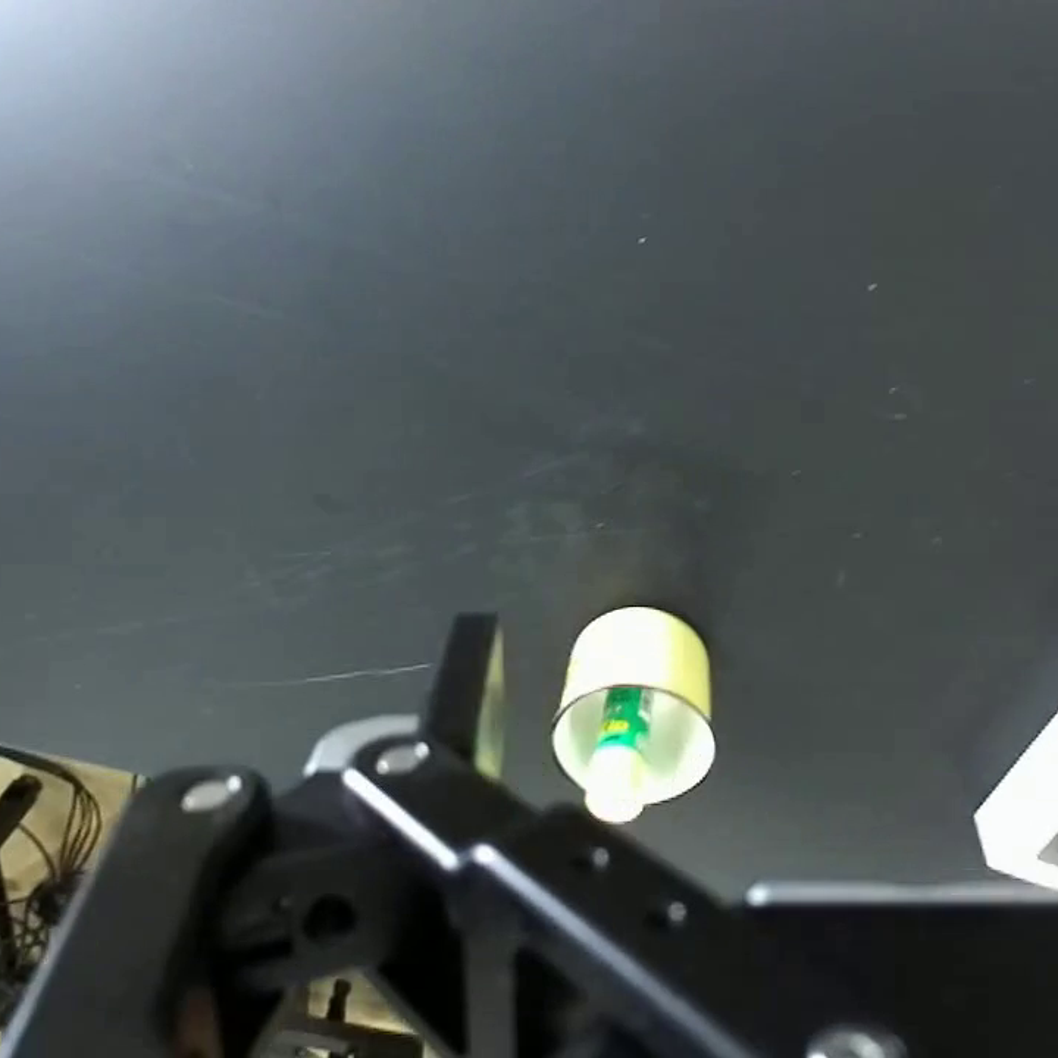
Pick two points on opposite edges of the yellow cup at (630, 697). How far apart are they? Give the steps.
True size ≈ 12.6 cm
Edge pixels: (626, 607), (636, 817)
Apparent size = √((636 - 626)² + (817 - 607)²) = 210 px
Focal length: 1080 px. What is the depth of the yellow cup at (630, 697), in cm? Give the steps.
Distance from the camera = focal length × true size / apparent size = 1080 × 12.6 / 210 = 64.8 cm
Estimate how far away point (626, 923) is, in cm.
8.4
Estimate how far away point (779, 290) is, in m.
0.561
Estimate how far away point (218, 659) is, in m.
0.736
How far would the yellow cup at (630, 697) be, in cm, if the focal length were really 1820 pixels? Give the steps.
Distance from the camera = focal length × true size / apparent size = 1820 × 12.6 / 210 = 109.2 cm
